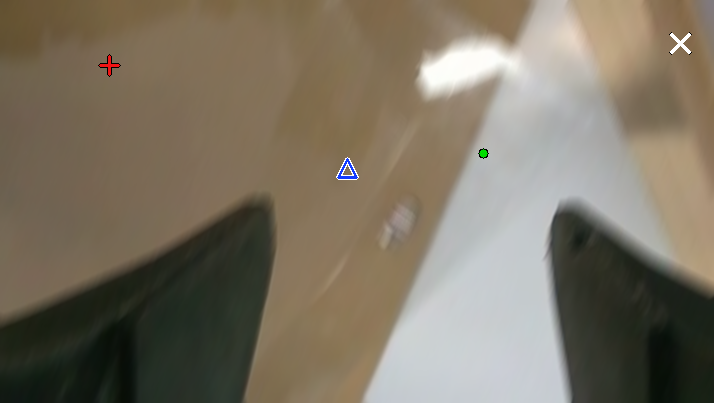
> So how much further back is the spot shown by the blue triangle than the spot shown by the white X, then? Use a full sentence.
The spot shown by the blue triangle is farther from the camera than the spot shown by the white X by 0.086 m.
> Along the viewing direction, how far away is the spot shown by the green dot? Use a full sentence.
From where the picture was taken, the spot shown by the green dot is about 0.205 m away.
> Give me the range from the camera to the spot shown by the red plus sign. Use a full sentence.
In this image, the depth of the spot shown by the red plus sign is roughly 0.255 m.
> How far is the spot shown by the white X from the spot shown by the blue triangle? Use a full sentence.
The real-world distance between the spot shown by the white X and the spot shown by the blue triangle is approximately 0.117 m.
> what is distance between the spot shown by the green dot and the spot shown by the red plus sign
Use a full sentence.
The distance of the spot shown by the green dot from the spot shown by the red plus sign is about 0.137 m.
